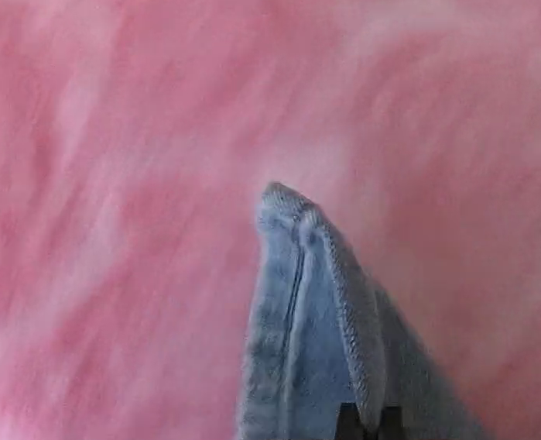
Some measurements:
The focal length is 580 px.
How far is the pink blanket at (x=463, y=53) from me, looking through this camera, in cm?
28.5 cm
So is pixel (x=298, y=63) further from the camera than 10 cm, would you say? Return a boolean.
true
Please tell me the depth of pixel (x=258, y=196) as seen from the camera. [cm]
22.9 cm
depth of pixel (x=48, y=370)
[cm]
18.6 cm
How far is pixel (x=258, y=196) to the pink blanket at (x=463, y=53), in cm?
14.0 cm
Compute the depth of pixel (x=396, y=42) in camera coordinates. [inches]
10.8 in
